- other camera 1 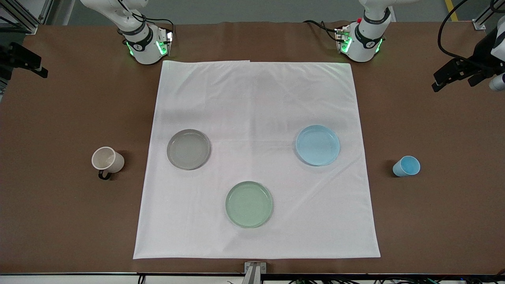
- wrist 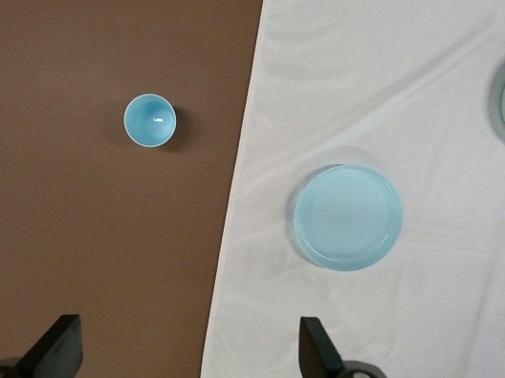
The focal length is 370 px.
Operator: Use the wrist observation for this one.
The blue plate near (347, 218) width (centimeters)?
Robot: Around 18.5 cm.
